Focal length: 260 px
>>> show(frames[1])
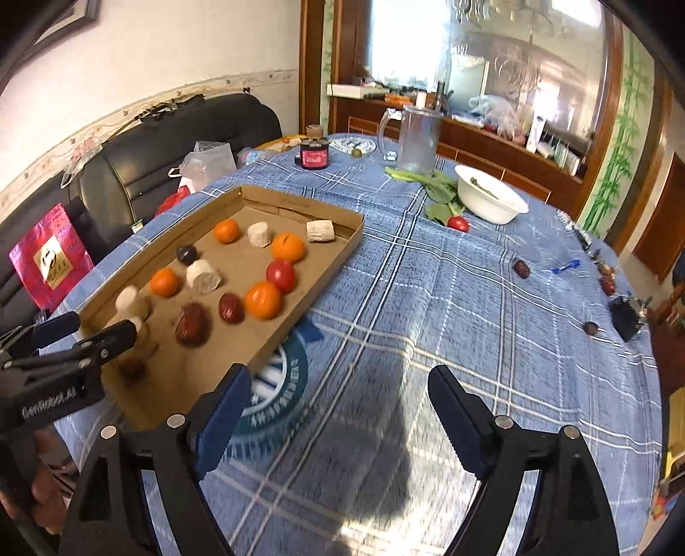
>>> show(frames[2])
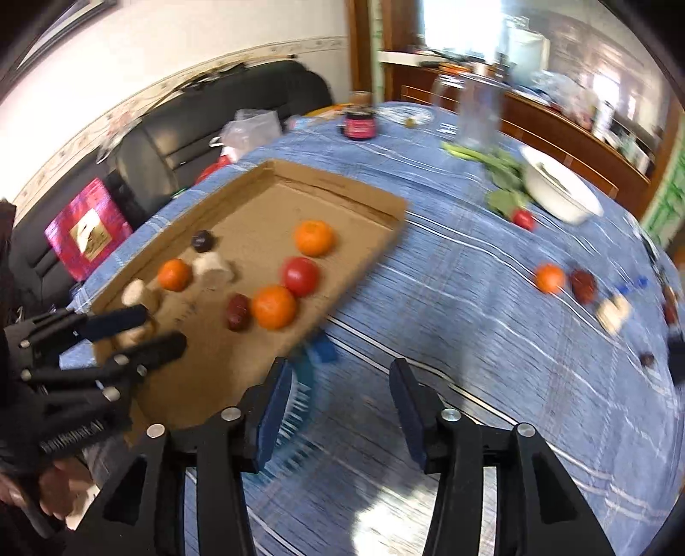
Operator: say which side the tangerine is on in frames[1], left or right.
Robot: left
